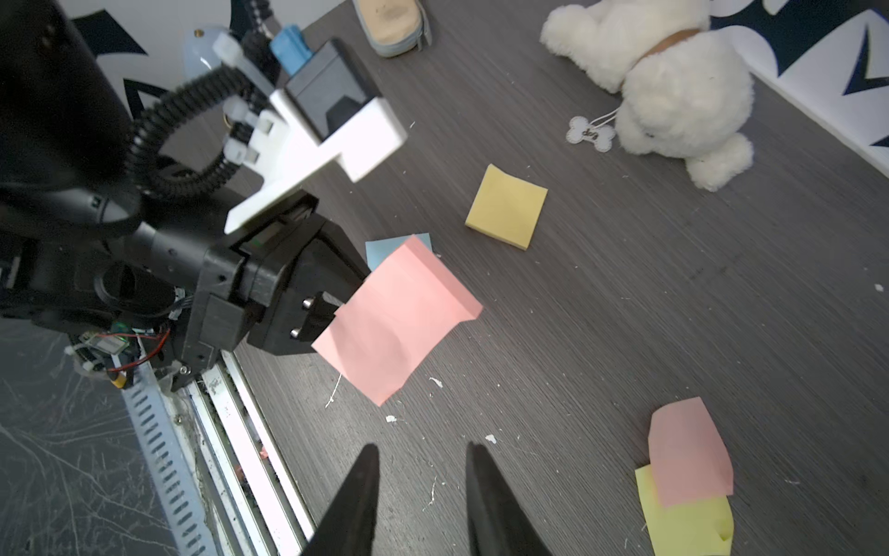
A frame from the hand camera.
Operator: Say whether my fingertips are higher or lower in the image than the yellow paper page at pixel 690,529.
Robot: higher
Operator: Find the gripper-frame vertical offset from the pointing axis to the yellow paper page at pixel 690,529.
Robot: 21.8 centimeters down
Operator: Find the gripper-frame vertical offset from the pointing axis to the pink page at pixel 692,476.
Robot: 17.7 centimeters down
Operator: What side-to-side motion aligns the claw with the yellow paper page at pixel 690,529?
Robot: 23.1 centimeters to the right
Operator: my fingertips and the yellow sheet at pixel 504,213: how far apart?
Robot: about 30.8 centimeters
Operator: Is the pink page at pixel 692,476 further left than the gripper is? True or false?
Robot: false
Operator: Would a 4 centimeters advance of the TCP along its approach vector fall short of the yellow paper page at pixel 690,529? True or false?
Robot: true
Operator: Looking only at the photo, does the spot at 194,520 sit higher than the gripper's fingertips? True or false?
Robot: false
